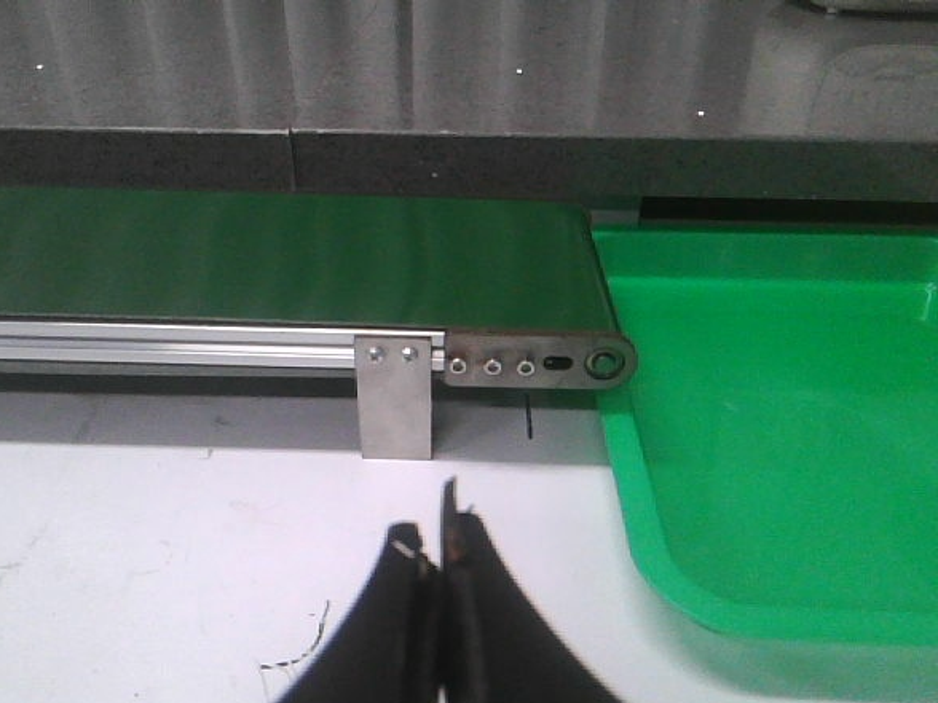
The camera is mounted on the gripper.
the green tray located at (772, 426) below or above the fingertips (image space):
above
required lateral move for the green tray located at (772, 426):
right
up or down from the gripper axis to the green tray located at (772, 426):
down
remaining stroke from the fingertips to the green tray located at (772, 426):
25.6 centimetres
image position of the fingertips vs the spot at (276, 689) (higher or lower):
higher
